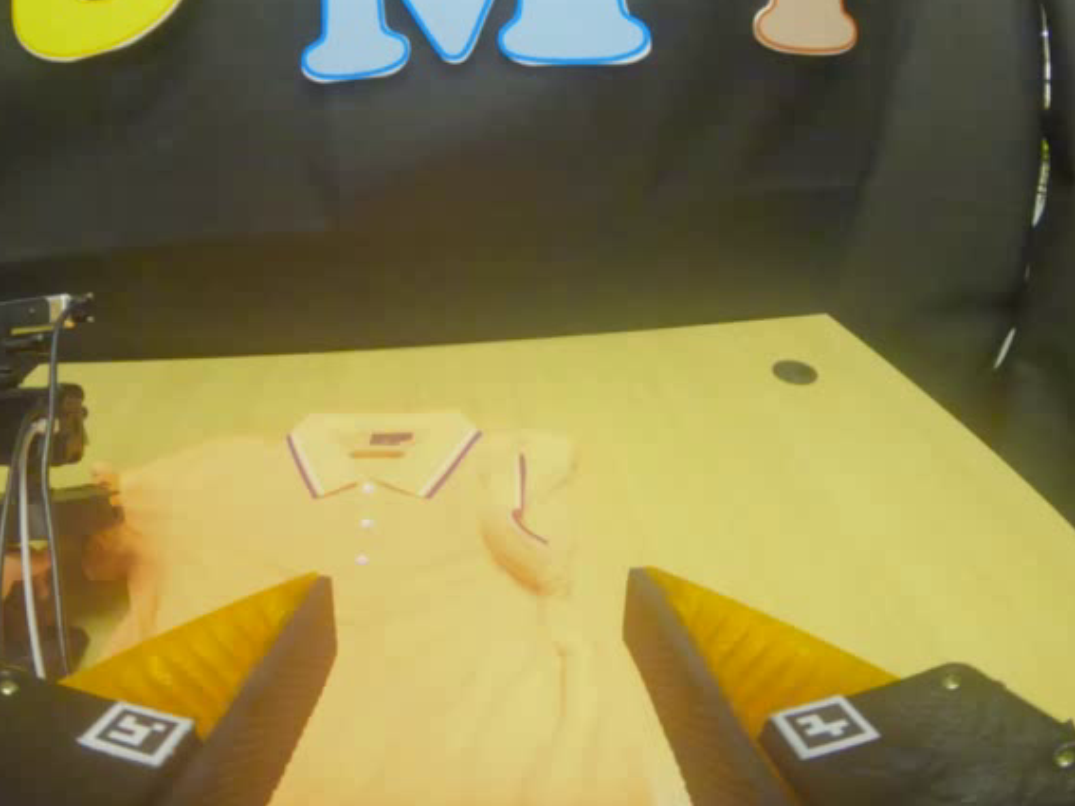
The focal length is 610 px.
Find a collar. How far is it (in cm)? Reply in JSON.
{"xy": [429, 437], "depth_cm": 54.2}
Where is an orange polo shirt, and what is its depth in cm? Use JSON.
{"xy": [454, 784], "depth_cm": 24.0}
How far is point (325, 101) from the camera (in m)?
0.562
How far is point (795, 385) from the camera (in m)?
0.595
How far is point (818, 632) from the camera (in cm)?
31.5
